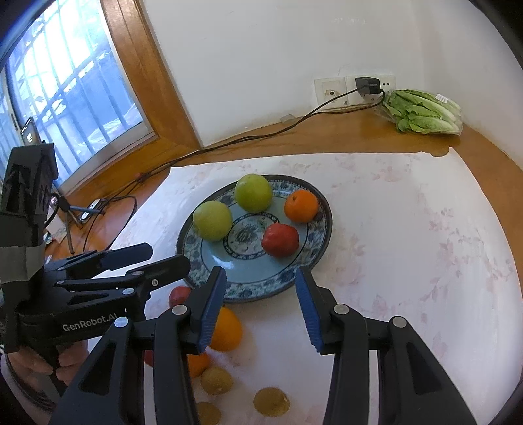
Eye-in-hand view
How broad is the apple near 253,191? Use cm.
=> About 4.2 centimetres
What width must the gripper clear to close on the red fruit near 280,241? Use cm.
=> About 3.3 centimetres
Out of the apple near 253,191 and the blue patterned plate, which is closer in?
=> The blue patterned plate
Is the round orange fruit near 302,205's width bigger than 6 centimetres? Yes or no?
=> No
Range to the red fruit near 280,241? Use cm.
=> About 17.4 centimetres
